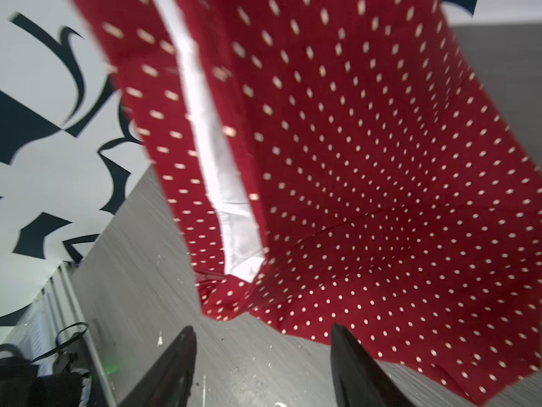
In this image, the depth of the spot at (453, 303) is roughly 207 mm.
In this image, the depth of the spot at (534, 88) is roughly 271 mm.
In this image, the depth of the spot at (461, 110) is roughly 196 mm.
In this image, the depth of the spot at (296, 314) is roughly 252 mm.
In this image, the depth of the spot at (59, 109) is roughly 452 mm.
In this image, the depth of the spot at (18, 30) is roughly 381 mm.
